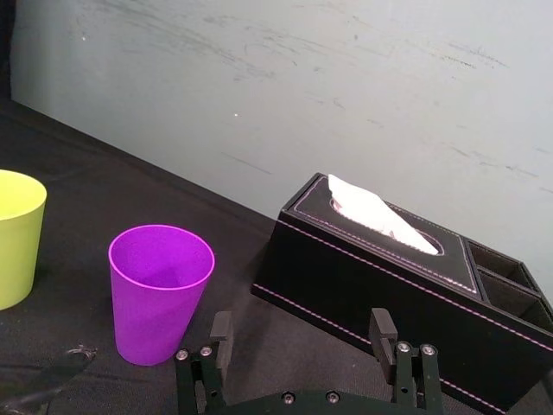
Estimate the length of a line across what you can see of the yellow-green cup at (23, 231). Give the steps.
Actual size ≈ 9.0 cm
Edge pixels: (23, 174), (23, 299)
Size in the image = 299 - 174 = 125 px
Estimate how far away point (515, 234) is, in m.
0.607
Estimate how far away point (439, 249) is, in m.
0.314
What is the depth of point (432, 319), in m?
0.270
